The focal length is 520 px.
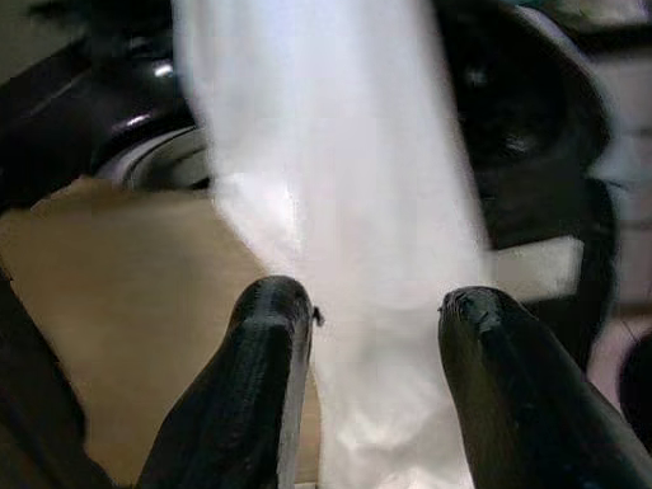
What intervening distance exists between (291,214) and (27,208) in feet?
0.73

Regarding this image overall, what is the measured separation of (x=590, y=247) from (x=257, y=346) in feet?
1.20

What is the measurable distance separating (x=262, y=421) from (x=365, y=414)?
0.34m

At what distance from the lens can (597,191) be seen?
0.36 m

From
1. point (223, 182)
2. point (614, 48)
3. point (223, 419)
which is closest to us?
point (223, 419)

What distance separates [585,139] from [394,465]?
0.28m

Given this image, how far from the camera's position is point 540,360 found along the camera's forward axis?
0.07 m

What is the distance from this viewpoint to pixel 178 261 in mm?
382

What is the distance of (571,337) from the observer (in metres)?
0.41

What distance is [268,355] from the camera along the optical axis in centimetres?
7.0

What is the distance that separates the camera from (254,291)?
0.09m

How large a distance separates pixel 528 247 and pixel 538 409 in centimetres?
32.7

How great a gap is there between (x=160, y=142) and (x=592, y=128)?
1.951 feet

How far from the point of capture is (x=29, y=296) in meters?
0.42

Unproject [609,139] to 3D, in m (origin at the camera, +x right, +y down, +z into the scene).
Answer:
(0.199, -0.074, 0.356)

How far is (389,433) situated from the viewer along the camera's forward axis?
0.38 meters

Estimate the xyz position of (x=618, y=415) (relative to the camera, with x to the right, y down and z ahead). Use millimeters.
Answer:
(38, 22, 64)

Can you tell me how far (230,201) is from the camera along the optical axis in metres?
0.35

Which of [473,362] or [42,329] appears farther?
[42,329]

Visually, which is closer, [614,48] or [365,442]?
[365,442]

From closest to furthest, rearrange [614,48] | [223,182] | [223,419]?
1. [223,419]
2. [223,182]
3. [614,48]

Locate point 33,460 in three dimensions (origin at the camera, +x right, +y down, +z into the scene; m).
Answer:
(-0.332, 0.245, 0.574)

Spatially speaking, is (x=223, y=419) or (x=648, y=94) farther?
(x=648, y=94)
